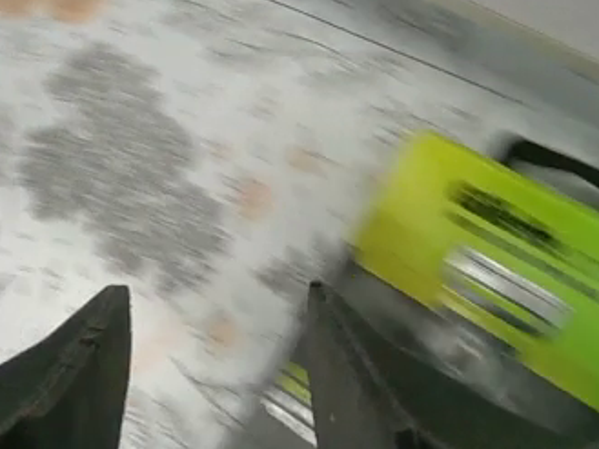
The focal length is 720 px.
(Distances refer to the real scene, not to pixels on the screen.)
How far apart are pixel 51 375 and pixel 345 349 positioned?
0.042 metres

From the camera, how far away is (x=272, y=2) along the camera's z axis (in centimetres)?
31.3

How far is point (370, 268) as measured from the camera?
0.235 m

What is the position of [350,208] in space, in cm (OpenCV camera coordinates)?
(2.0, -0.7, 29.4)

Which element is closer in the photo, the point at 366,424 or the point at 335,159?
the point at 366,424

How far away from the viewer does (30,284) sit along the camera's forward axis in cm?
33.3

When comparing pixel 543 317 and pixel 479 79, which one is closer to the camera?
pixel 543 317

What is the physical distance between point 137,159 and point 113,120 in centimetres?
2.3

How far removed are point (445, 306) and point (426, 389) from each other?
0.455 feet

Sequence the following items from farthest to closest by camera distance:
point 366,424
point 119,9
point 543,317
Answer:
point 119,9, point 543,317, point 366,424

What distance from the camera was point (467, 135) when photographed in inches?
11.20

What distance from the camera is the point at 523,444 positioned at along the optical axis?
72mm

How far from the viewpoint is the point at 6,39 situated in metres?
0.352

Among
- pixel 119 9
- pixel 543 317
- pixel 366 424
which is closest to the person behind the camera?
pixel 366 424

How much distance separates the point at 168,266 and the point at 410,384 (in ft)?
0.760

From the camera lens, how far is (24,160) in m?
0.341

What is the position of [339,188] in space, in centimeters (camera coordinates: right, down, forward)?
(1.6, -1.5, 29.6)

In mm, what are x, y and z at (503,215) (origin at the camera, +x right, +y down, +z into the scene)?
(62, -3, 226)

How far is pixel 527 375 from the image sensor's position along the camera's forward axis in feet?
0.721

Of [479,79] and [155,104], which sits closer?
[479,79]

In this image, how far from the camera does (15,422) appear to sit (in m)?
0.075

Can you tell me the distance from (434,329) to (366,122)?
0.334ft

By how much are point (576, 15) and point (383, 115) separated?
93 millimetres
